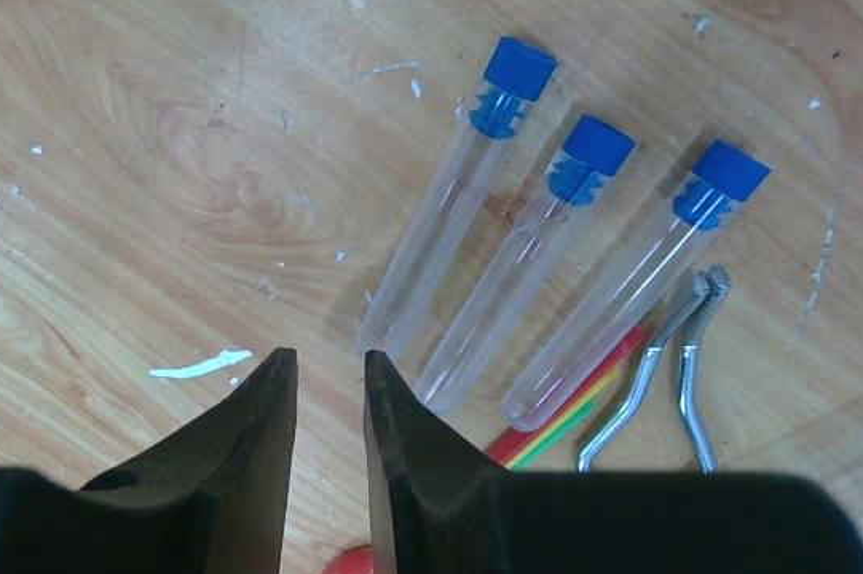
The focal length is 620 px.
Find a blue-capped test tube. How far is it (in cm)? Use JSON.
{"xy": [595, 149], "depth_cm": 12.8}
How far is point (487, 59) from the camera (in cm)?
13.4
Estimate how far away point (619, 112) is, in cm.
13.4
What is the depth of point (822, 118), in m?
0.13
